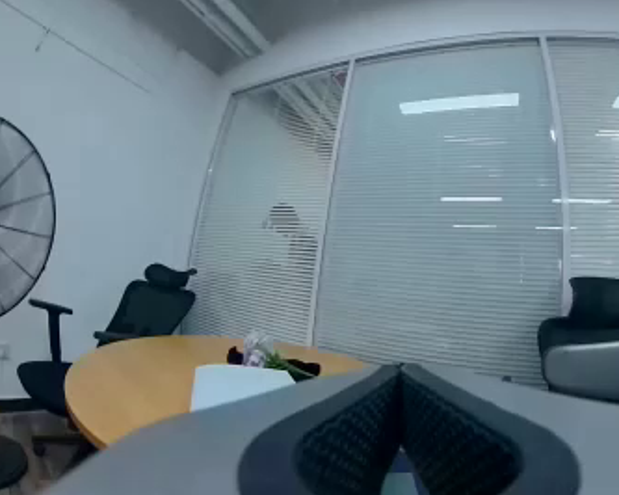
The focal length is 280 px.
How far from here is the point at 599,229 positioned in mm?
707

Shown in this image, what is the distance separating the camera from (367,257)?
128.2 cm

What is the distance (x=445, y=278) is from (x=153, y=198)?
6.245ft

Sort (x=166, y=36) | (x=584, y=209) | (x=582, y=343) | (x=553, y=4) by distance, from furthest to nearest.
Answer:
(x=166, y=36)
(x=553, y=4)
(x=584, y=209)
(x=582, y=343)

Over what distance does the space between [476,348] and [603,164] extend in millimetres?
973

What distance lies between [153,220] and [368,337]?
5.272 ft

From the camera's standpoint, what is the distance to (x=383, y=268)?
1.227m

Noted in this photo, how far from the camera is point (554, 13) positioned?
84.4 cm

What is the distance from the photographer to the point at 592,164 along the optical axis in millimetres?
740

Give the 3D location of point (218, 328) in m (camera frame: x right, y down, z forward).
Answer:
(-0.574, 0.496, 1.776)

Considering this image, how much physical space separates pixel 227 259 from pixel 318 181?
0.768 m

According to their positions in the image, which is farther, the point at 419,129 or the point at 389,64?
the point at 389,64

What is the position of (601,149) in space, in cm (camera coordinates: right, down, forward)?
(119.8, -41.8, 71.5)

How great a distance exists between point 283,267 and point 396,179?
2.466 ft

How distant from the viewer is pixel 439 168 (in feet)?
3.746

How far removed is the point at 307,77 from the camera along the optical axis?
68.83 inches

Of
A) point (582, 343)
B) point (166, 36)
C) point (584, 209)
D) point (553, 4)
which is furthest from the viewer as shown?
point (166, 36)

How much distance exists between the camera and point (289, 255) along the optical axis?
5.043 feet

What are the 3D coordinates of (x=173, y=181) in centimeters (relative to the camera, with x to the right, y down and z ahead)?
(-99.4, -45.5, 202.8)

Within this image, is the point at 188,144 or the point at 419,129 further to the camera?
the point at 188,144

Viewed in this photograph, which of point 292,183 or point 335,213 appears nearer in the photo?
point 335,213

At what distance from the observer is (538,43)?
910 mm

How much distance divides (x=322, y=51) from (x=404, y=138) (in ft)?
3.283
